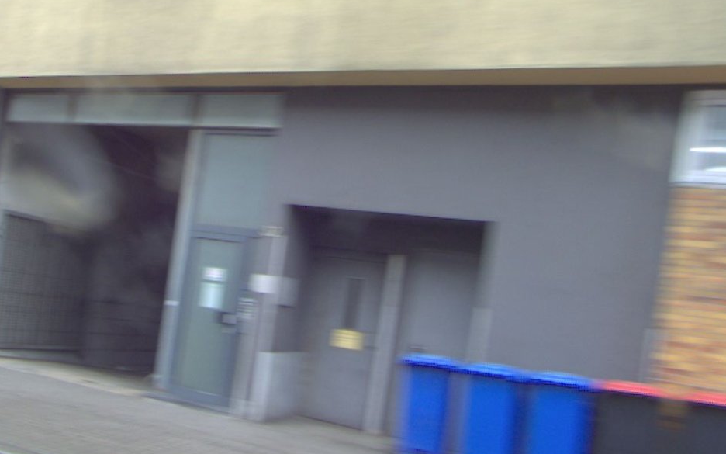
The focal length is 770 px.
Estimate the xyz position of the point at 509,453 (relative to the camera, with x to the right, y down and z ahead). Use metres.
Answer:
(1.32, 2.01, 7.22)

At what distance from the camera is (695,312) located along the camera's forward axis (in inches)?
293

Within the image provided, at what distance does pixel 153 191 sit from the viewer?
1473 centimetres

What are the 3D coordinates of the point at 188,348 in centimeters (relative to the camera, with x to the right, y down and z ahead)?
(-227, 151, 966)

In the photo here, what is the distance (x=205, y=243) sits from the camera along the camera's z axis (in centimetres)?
967

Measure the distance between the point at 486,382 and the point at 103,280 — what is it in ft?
28.0

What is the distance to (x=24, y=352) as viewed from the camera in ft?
38.7

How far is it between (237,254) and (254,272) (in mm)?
302

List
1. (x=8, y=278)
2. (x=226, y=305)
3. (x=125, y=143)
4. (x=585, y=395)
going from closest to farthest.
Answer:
(x=585, y=395), (x=226, y=305), (x=8, y=278), (x=125, y=143)

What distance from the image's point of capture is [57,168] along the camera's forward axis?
40.1 feet

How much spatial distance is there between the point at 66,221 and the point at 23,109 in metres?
2.13

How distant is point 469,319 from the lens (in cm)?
893

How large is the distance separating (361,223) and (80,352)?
21.1 feet

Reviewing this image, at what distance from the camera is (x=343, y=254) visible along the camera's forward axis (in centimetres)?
986

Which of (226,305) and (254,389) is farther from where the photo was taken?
(226,305)

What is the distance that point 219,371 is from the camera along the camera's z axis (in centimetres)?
938

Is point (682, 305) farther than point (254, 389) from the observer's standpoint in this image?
No

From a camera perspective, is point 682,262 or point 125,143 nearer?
point 682,262

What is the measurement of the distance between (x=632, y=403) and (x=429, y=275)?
2.86 metres

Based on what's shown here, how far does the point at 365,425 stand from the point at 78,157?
6.91 meters

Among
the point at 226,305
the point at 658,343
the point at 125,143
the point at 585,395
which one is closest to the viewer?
the point at 585,395

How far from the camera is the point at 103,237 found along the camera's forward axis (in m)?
13.5

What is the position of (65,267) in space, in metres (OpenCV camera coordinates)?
(-5.14, 0.63, 12.59)
